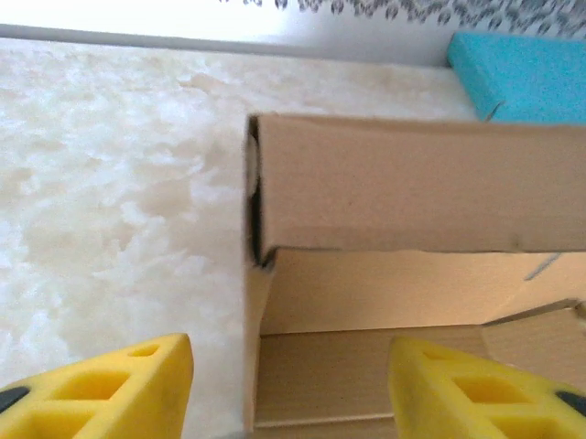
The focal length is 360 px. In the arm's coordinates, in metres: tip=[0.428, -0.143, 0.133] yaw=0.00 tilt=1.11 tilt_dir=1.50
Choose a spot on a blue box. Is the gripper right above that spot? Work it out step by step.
Blue box: at (517, 78)
Where the gripper would land: (258, 421)
Error right in the image ≈ 0.238 m
Error up in the image ≈ 0.302 m
Image right, in the arm's axes = (cos(yaw), sin(yaw)) = (cos(0.00), sin(0.00)) = (1.000, 0.000)
Image up, in the arm's axes = (-sin(yaw), cos(yaw)) = (0.000, 1.000)
Move = error right × image right + error up × image up = 0.238 × (1.000, 0.000) + 0.302 × (0.000, 1.000) = (0.238, 0.302) m
Goal = tip + move = (0.428, -0.143) + (0.238, 0.302) = (0.666, 0.159) m
Length of the move = √(0.238² + 0.302²) = 0.385 m
Lined up (within 0.02 m)? 0.385 ≥ 0.02, so no
